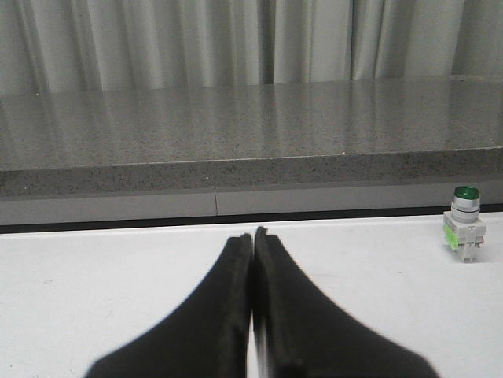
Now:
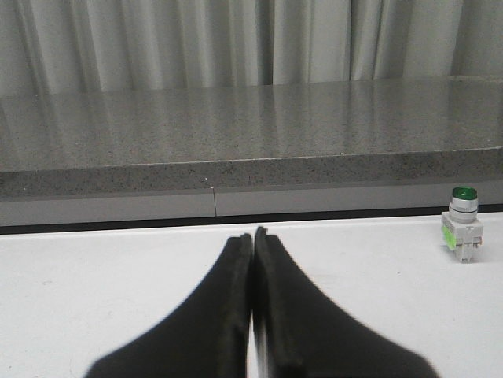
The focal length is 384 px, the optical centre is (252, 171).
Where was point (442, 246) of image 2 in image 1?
[444, 246]
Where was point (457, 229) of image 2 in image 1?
[459, 229]
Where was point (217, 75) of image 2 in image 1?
[218, 74]
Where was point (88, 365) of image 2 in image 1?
[88, 365]
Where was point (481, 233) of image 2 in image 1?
[483, 233]
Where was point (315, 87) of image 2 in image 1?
[316, 86]
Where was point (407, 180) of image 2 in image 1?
[408, 180]
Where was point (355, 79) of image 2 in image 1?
[356, 78]
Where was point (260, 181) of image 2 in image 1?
[261, 180]
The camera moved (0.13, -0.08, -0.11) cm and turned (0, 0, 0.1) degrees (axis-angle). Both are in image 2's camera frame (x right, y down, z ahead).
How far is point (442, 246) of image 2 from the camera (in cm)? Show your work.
Match in image 1: (444, 246)
Lens distortion: small
With the camera's turn undone = (444, 246) rotated by (0, 0, -0.1) degrees = (444, 246)
Disparity in x = 444 - 442 = 2 px, too small to triangulate
Depth by eye ≈ 46.4 cm
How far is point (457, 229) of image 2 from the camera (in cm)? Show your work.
Match in image 1: (459, 229)
Lens distortion: small
With the camera's turn undone = (459, 229) rotated by (0, 0, -0.1) degrees = (459, 229)
Disparity in x = 459 - 457 = 2 px, too small to triangulate
Depth by eye ≈ 41.6 cm
